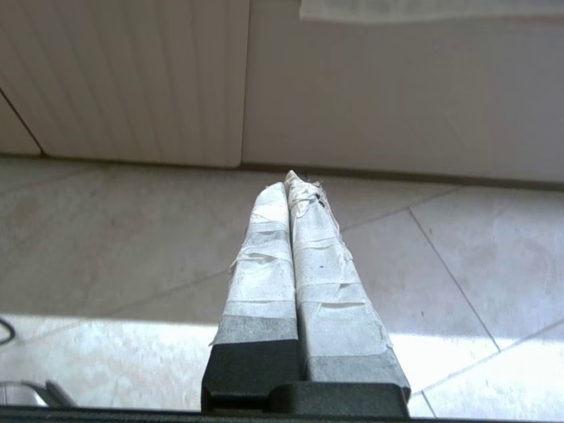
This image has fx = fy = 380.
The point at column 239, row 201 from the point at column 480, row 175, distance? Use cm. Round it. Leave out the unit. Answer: 56
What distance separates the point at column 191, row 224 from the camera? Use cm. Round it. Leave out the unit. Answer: 80
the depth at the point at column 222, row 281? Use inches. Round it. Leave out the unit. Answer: 30
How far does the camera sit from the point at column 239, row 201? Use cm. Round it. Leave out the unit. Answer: 85
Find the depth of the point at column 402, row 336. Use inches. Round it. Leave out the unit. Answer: 29
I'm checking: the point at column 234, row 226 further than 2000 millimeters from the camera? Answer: No
